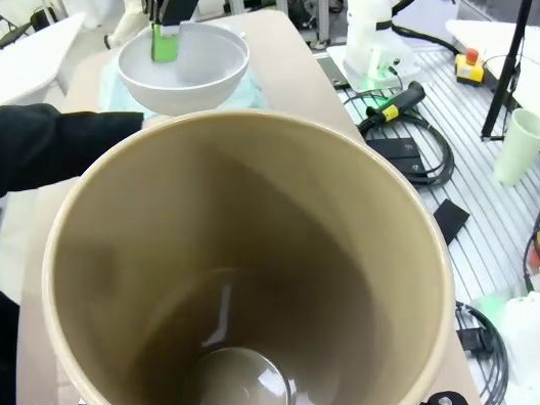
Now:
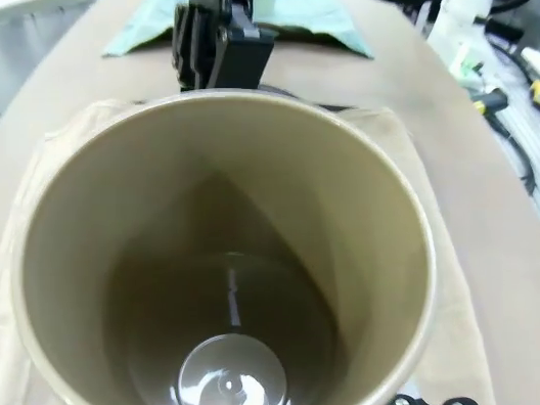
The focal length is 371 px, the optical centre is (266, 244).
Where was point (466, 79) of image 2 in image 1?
[385, 79]
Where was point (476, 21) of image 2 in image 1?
[378, 28]
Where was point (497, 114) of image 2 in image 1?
[417, 106]
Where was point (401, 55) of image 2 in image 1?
[301, 105]
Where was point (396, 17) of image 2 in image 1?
[301, 57]
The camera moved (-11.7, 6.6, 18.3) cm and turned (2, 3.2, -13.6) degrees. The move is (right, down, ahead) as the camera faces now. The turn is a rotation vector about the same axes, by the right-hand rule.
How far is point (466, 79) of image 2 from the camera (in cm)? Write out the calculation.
Same point in image 1: (385, 79)
Lens distortion: too large to triangulate
Depth by eye ≈ 71.7 cm
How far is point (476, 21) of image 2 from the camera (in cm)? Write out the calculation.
Same point in image 1: (378, 28)
Lens distortion: too large to triangulate
Depth by eye ≈ 62.8 cm
